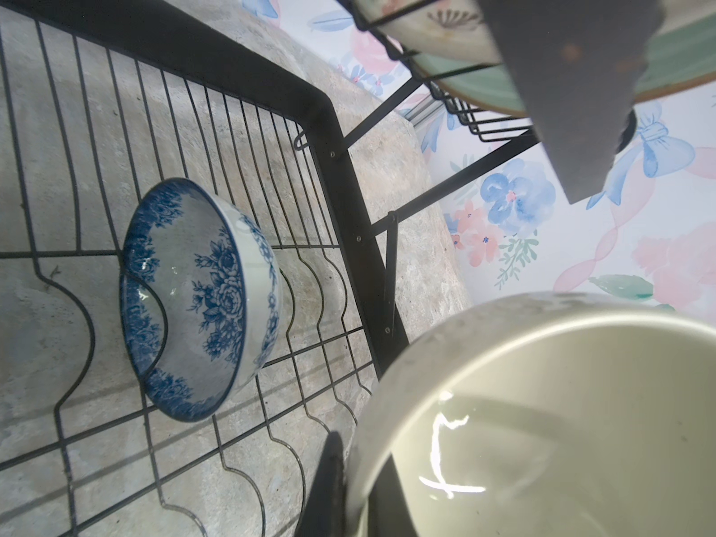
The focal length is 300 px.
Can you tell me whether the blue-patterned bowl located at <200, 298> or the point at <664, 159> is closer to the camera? blue-patterned bowl located at <200, 298>
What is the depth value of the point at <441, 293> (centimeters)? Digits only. 56.2
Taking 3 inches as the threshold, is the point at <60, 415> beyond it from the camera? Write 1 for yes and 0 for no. 1
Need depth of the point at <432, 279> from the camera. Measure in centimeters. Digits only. 55.1
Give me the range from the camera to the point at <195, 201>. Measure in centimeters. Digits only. 16.7
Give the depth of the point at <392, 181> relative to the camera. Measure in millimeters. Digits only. 558
